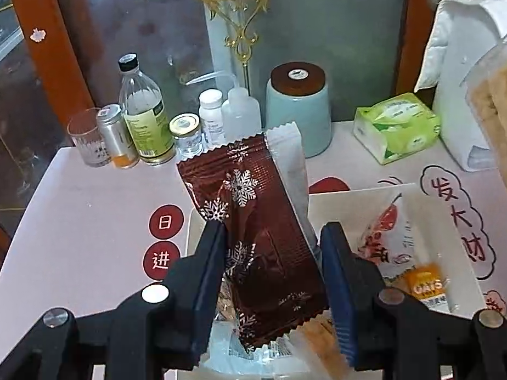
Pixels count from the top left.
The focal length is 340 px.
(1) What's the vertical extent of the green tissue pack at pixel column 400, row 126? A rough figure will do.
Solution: It's 8 cm tall.
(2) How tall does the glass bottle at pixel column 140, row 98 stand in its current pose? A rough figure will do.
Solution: It stands 17 cm high.
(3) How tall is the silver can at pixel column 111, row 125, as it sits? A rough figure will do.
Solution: I'd say 11 cm.
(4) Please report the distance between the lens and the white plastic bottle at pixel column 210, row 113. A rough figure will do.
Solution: Roughly 55 cm.
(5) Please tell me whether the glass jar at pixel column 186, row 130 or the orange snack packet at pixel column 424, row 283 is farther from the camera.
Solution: I think the glass jar.
